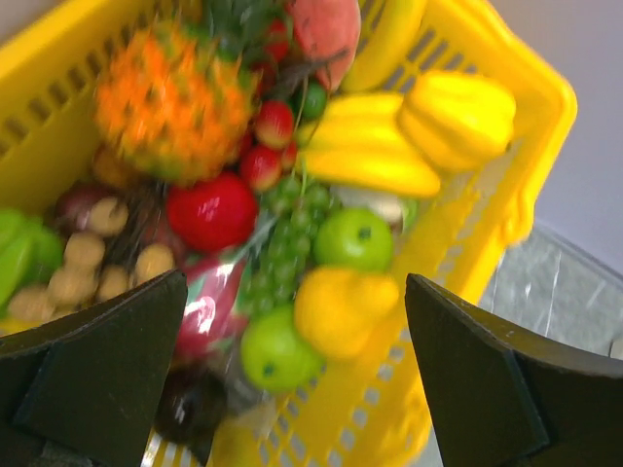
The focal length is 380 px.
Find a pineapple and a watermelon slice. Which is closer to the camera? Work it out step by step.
Pineapple: pixel (176, 101), depth ≈ 22.9 cm
Watermelon slice: pixel (327, 24), depth ≈ 33.2 cm
Compare the depths: 22.9 < 33.2
Answer: pineapple
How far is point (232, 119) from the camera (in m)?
0.26
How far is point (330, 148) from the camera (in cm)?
36.4
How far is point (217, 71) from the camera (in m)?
0.24
